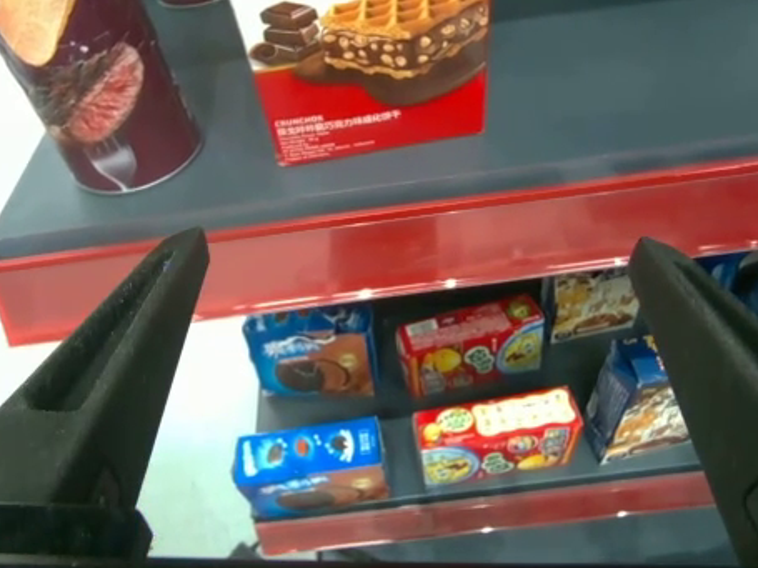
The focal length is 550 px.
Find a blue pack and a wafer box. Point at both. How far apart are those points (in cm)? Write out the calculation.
Blue pack: at (305, 468), depth: about 49.0 cm
Wafer box: at (365, 44), depth: about 21.4 cm
Difference in the image plane: about 26.7 cm
Depth difference = 49.0 - 21.4 = 27.6 cm
Total distance = sqrt(difference in the image plane^2 + depth difference^2) = sqrt(26.7^2 + 27.6^2) = 38.4 cm
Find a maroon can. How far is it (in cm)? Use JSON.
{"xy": [69, 27], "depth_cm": 20.1}
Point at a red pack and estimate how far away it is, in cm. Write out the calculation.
Pixel: (495, 437)
Opposite edges: (420, 451), (581, 422)
Size in the image = sqrt((581 - 420)^2 + (451 - 422)^2) = 164 px
Actual size: about 14.7 cm
Depth = focal length * actual size / size in the image = 550 * 14.7 / 164 = 49.3 cm
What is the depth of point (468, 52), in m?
0.223
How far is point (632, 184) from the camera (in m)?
0.229
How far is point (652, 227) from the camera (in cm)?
23.7
